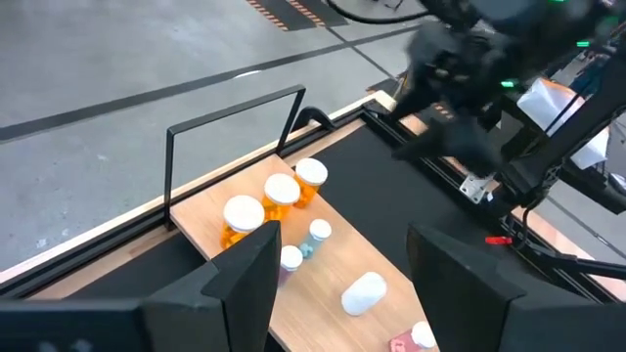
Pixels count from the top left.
Give me the range from the camera to the broad white cap seen at column 281, row 186. Answer in centimeters. Just the number. Answer: 40.1
how far between the broad white cap seen at column 281, row 186 and the small blue-grey bottle seen at column 320, row 230
Answer in centimeters. Just the number. Answer: 7.4
How far should the jaws open to grab the broad white cap seen at column 281, row 186 (centimeters)? Just the number. Answer: 4.5
How far should the jaws open to grab the white bottle seen at column 366, row 291 (centimeters)? Just the number. Answer: 3.4
